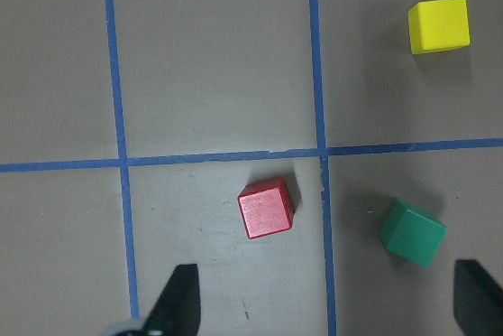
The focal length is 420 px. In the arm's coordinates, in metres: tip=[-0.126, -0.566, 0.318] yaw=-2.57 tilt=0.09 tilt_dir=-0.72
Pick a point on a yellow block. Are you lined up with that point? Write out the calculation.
Yellow block: pixel (437, 22)
Going straight down, the gripper lands at: (311, 163)
Error right in the picture ≈ 0.130 m
Error up in the picture ≈ 0.149 m
Picture right, in the arm's axes = (cos(yaw), sin(yaw)) = (cos(-2.57), sin(-2.57)) = (-0.841, -0.541)
Picture up, in the arm's axes = (-sin(yaw), cos(yaw)) = (0.541, -0.841)
Move = error right · picture right + error up · picture up = 0.130 · (-0.841, -0.541) + 0.149 · (0.541, -0.841) = (-0.029, -0.196) m
Goal = tip + move = (-0.126, -0.566) + (-0.029, -0.196) = (-0.155, -0.762) m
Length of the move = √((-0.029)² + (-0.196)²) = 0.198 m
Lined up (within 0.02 m)? 0.198 ≥ 0.02, so no
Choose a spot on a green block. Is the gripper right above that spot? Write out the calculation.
Green block: pixel (411, 234)
Going straight down, the gripper lands at: (311, 163)
Error right in the picture ≈ 0.104 m
Error up in the picture ≈ -0.070 m
Picture right, in the arm's axes = (cos(yaw), sin(yaw)) = (cos(-2.57), sin(-2.57)) = (-0.841, -0.541)
Picture up, in the arm's axes = (-sin(yaw), cos(yaw)) = (0.541, -0.841)
Move = error right · picture right + error up · picture up = 0.104 · (-0.841, -0.541) + (-0.070) · (0.541, -0.841) = (-0.125, 0.003) m
Goal = tip + move = (-0.126, -0.566) + (-0.125, 0.003) = (-0.251, -0.563) m
Length of the move = √((-0.125)² + 0.003²) = 0.125 m
Lined up (within 0.02 m)? 0.125 ≥ 0.02, so no
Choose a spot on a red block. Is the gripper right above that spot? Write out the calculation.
Red block: pixel (265, 204)
Going straight down, the gripper lands at: (311, 163)
Error right in the picture ≈ -0.050 m
Error up in the picture ≈ -0.037 m
Picture right, in the arm's axes = (cos(yaw), sin(yaw)) = (cos(-2.57), sin(-2.57)) = (-0.841, -0.541)
Picture up, in the arm's axes = (-sin(yaw), cos(yaw)) = (0.541, -0.841)
Move = error right · picture right + error up · picture up = -0.050 · (-0.841, -0.541) + (-0.037) · (0.541, -0.841) = (0.022, 0.058) m
Goal = tip + move = (-0.126, -0.566) + (0.022, 0.058) = (-0.104, -0.508) m
Length of the move = √(0.022² + 0.058²) = 0.062 m
Lined up (within 0.02 m)? 0.062 ≥ 0.02, so no
